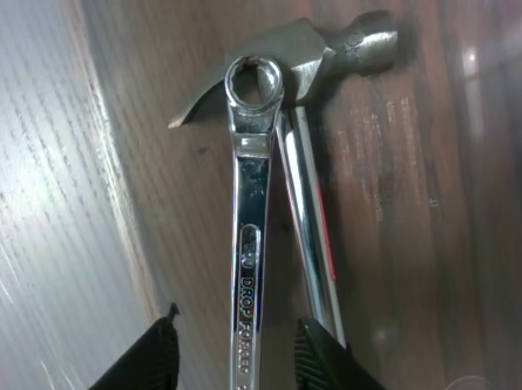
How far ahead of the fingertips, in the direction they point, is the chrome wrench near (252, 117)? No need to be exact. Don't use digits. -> Three centimetres
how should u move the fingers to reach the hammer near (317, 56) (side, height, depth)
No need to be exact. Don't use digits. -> Right by two centimetres, up by seven centimetres, forward by four centimetres
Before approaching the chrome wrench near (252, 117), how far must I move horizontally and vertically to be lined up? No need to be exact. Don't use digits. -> Right by zero centimetres, up by five centimetres
